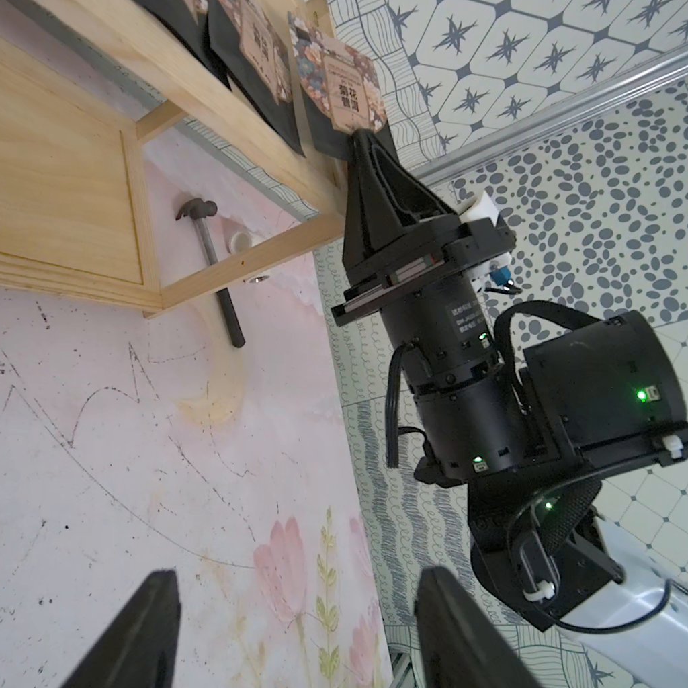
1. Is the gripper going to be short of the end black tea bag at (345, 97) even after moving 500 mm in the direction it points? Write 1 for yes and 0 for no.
0
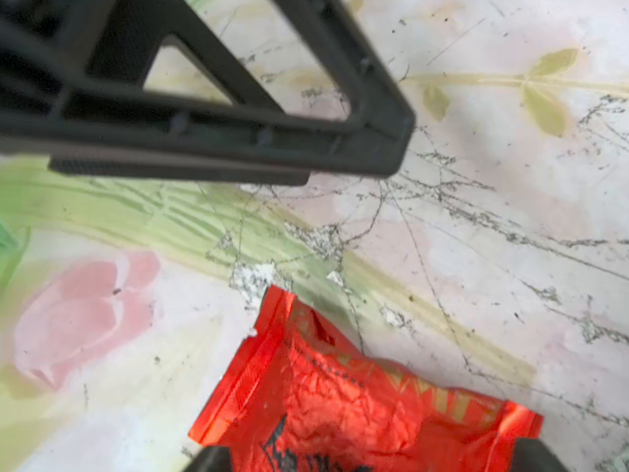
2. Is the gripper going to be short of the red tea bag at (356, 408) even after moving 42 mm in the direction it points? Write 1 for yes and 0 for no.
0
